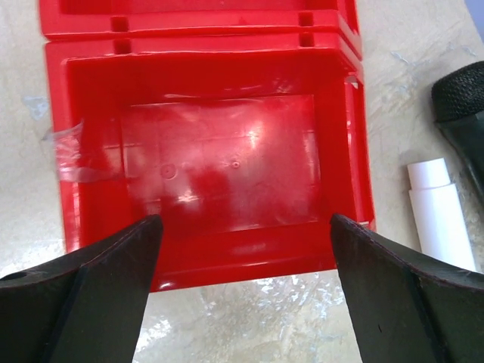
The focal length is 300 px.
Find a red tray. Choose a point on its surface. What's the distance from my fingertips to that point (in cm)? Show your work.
Where the fingertips would meet: at (245, 221), depth: about 14.9 cm
Red tray: at (232, 136), depth: about 22.2 cm
Ahead = object depth - fingertip depth = 22.2 - 14.9 = 7.3 cm
Right of the fingertips: about -1.0 cm
Down from the fingertips: about -5.5 cm
Straight-line distance = sqrt(ahead^2 + right^2 + down^2) = sqrt(7.3^2 + (-1.0)^2 + (-5.5)^2) = 9.2 cm
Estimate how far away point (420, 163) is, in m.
0.227
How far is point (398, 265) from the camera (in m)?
0.083
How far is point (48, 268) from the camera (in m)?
0.080
